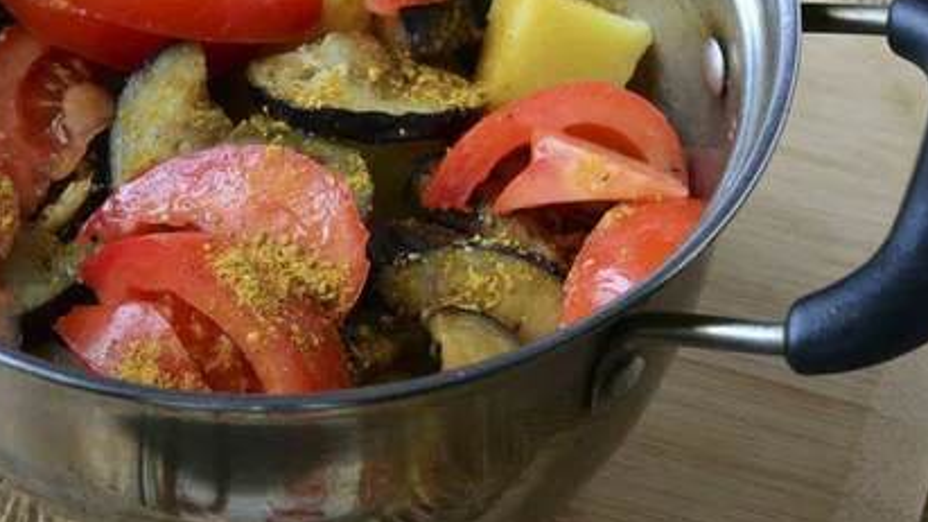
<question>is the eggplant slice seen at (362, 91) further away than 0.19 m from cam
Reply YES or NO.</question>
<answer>YES</answer>
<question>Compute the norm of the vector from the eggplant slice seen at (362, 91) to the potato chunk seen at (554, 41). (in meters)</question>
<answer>0.037 m</answer>
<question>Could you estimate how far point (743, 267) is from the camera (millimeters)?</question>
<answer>479 mm</answer>
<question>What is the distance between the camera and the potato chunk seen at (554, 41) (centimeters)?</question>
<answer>44.3 cm</answer>
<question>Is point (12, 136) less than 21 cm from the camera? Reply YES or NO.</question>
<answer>NO</answer>
